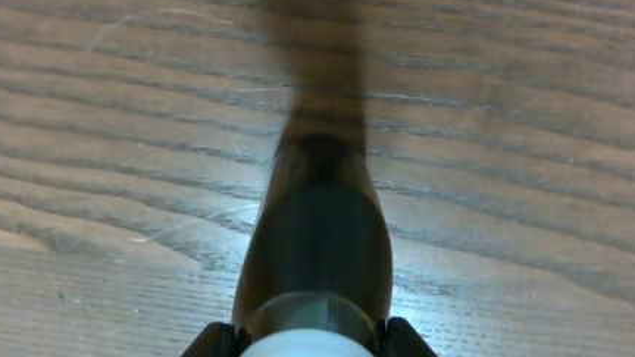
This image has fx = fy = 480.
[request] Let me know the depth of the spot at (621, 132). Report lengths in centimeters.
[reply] 15.7 cm
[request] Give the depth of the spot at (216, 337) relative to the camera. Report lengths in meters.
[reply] 0.084 m
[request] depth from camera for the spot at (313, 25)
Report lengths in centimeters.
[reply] 15.1 cm
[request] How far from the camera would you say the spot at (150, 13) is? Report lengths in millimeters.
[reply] 151 mm
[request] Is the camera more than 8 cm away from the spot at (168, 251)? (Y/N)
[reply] Y
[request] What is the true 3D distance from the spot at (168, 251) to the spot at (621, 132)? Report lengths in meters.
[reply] 0.162 m
